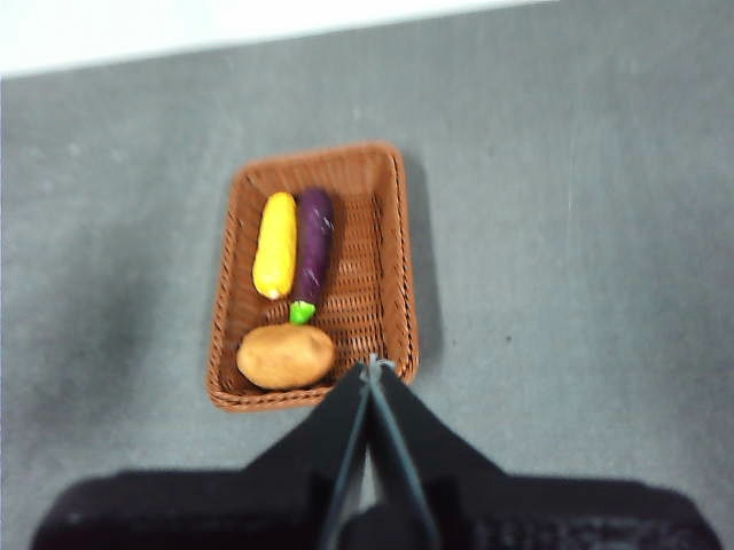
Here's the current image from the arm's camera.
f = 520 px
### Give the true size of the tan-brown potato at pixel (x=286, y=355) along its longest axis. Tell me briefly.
I make the tan-brown potato at pixel (x=286, y=355) about 0.090 m.

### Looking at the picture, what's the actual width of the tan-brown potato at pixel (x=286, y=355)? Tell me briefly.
Probably around 0.060 m.

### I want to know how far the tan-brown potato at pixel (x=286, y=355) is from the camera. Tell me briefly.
About 0.462 m from the camera.

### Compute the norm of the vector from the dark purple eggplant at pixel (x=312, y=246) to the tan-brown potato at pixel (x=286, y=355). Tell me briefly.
Around 0.128 m, point to point.

